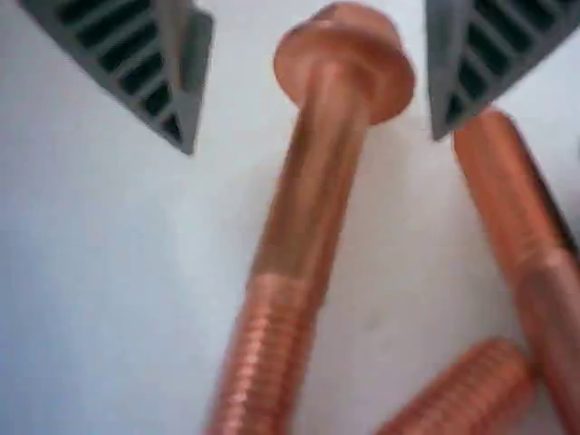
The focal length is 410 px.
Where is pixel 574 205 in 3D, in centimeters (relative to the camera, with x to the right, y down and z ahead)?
(9.1, -0.2, 12.8)

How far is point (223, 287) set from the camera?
157mm

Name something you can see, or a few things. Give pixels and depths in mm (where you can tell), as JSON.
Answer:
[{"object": "bolt", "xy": [313, 208]}, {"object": "white mat", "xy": [110, 300], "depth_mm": 162}]

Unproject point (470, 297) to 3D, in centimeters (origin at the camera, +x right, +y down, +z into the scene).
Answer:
(7.2, 3.2, 15.7)

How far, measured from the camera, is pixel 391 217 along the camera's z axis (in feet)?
0.437

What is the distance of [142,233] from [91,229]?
17 mm

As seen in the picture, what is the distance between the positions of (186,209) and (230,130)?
32 mm

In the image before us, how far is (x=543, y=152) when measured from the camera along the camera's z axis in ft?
0.388

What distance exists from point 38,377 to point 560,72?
242mm

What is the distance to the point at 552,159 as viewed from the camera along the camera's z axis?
0.391 ft

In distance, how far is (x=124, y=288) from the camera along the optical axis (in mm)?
157

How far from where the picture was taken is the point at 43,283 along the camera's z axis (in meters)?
0.156

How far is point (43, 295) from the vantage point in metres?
0.160

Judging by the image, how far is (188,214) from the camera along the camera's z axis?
133 mm

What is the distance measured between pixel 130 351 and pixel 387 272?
11.9 cm

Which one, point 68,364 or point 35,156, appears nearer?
point 35,156
